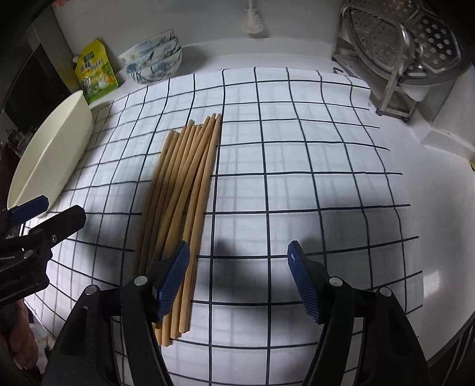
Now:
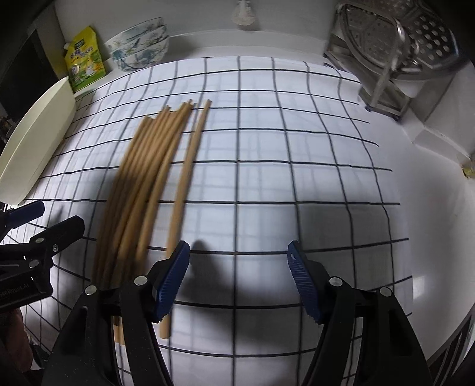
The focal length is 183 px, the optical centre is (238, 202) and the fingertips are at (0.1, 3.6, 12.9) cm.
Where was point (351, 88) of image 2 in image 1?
[362, 94]
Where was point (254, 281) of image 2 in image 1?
[285, 281]
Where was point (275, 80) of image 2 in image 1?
[291, 90]
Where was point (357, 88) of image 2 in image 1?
[367, 93]
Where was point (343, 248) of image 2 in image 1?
[360, 248]
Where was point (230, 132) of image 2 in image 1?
[256, 146]
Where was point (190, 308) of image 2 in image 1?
[230, 307]
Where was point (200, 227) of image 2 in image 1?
[236, 235]
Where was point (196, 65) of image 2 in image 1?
[213, 77]
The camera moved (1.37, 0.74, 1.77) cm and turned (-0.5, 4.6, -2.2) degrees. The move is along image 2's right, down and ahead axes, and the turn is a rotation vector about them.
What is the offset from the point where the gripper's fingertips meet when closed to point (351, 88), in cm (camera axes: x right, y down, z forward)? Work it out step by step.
In image 1: (362, 94)
Lens distortion: too large to triangulate
Depth ~ 18.4 cm
Right of the camera ~ 16.1 cm
Down from the camera ~ -16.1 cm
From the fingertips = (right, down, depth) - fingertips = (16.1, -16.1, 18.4) - (0.1, 3.6, 12.9) = (16.0, -19.7, 5.5) cm
Between the fingers? no
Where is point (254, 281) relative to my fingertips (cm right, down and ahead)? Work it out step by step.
In image 1: (285, 281)
Lens distortion: too large to triangulate
Depth ~ 11.7 cm
Right of the camera ~ 1.1 cm
Down from the camera ~ 5.4 cm
From the fingertips = (right, down, depth) - fingertips = (1.1, 5.4, 11.7) - (0.1, 3.6, 12.9) = (1.0, 1.8, -1.2) cm
Between the fingers? maybe
